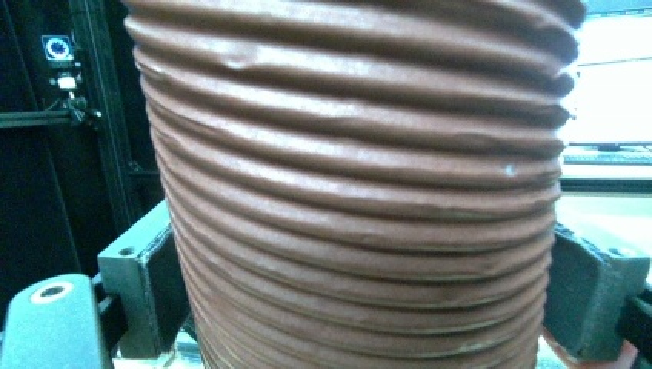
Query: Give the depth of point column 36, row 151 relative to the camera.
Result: Close to 1041 millimetres.
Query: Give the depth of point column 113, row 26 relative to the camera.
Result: Close to 1145 millimetres.
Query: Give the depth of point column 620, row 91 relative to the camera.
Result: Close to 1445 millimetres.
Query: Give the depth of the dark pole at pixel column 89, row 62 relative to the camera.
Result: Close to 1101 millimetres.
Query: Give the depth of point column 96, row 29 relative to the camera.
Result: Close to 1107 millimetres.
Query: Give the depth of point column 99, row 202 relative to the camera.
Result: Close to 1227 millimetres.
